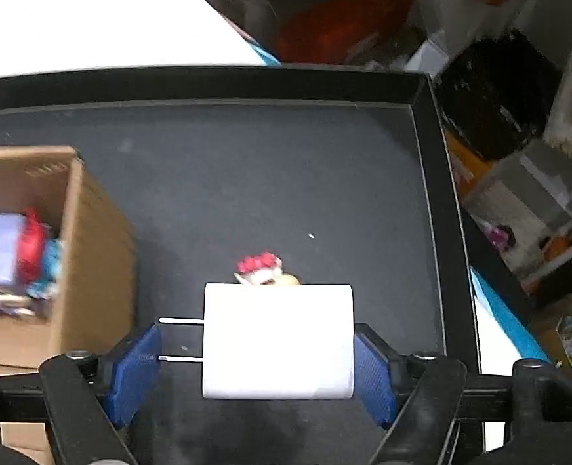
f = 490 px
> Depth-wise, which is further back, the point at <374, 260> or the point at <67, 159>?
Looks like the point at <374, 260>.
> Assess if the point at <161, 184> is at a larger distance from the camera than the point at <375, 358>.
Yes
> The point at <394, 288> closer than 20 inches to the lens?
Yes
> Let me know whether the point at <275, 252> is farther from the camera than 30 inches.
No
> Tell me how far into the scene the point at <504, 335> sits, measured from the camera. Roughly is fine.
I'd say 10 inches.
> The point at <275, 252> from the point at <375, 358>, distance? Roughly is fine.
~6 inches
